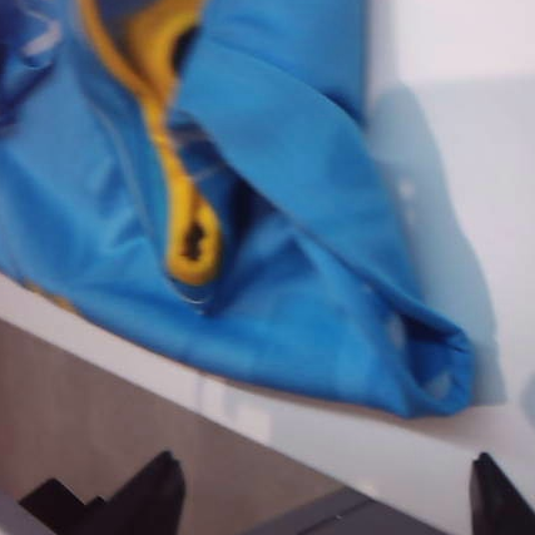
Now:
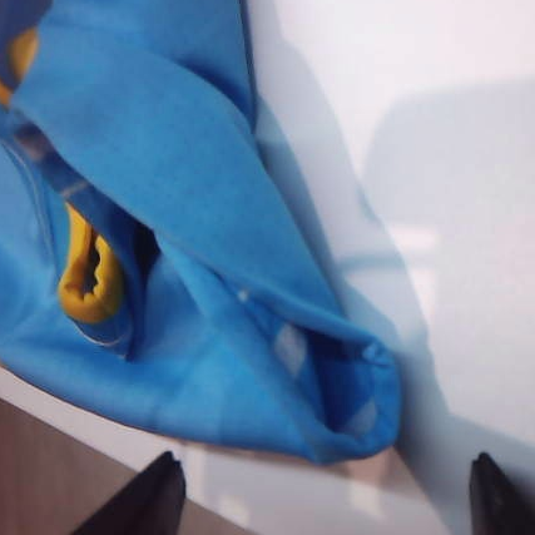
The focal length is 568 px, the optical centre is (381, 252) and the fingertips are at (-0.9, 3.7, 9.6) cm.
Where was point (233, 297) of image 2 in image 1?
[359, 289]
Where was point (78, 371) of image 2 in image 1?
[156, 321]
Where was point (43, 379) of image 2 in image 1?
[118, 324]
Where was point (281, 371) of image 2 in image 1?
[393, 350]
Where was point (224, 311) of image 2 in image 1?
[352, 298]
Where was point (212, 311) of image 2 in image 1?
[342, 297]
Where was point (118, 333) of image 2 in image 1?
[205, 294]
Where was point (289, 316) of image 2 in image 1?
[400, 307]
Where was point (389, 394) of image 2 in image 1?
[466, 372]
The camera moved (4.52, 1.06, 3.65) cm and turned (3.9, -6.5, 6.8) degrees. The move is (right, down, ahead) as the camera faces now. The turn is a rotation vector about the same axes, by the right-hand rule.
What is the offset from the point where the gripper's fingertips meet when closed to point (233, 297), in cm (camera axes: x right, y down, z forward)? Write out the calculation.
In image 1: (359, 289)
Lens distortion: small
Corrected for the turn = (359, 289) rotated by (-3.9, 6.5, -6.8) degrees = (430, 327)
Parallax in x = 430 − 233 = 197 px
Pixels from centre = 430 − 381 = 49 px
Depth = (focal length × move right − pixels from centre × move ahead) / parallax = (568 × 4.52 − 49 × 3.65) / 197 = (2567.36 − 178.85) / 197 = 2388.51 / 197 = 12.1 cm
Right of the camera = (x − centre x) × depth / focal length = (233 − 381) × 12.1 / 568 = -3.2 cm
Down from the camera = (y − centre y) × depth / focal length = (297 − 252) × 12.1 / 568 = 1.0 cm
Offset = (right, down, depth) − fingertips = (-3.2, 1.0, 12.1) − (-0.9, 3.7, 9.6) = (-2.3, -2.7, 2.5) cm
Between the fingers? no
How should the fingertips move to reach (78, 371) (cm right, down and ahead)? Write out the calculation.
In image 1: (156, 321)
Lens distortion: small
Corrected for the turn = (156, 321) rotated by (-3.9, 6.5, -6.8) degrees = (237, 379)
Parallax in x = 237 − 78 = 159 px
Pixels from centre = 237 − 381 = -144 px
Depth = (focal length × move right − pixels from centre × move ahead) / parallax = (568 × 4.52 − (-144) × 3.65) / 159 = (2567.36 − (-525.6)) / 159 = 3092.96 / 159 = 19.5 cm
Right of the camera = (x − centre x) × depth / focal length = (78 − 381) × 19.5 / 568 = -10.4 cm
Down from the camera = (y − centre y) × depth / focal length = (371 − 252) × 19.5 / 568 = 4.1 cm
Offset = (right, down, depth) − fingertips = (-10.4, 4.1, 19.5) − (-0.9, 3.7, 9.6) = (-9.5, 0.4, 9.9) cm
Between the fingers? no
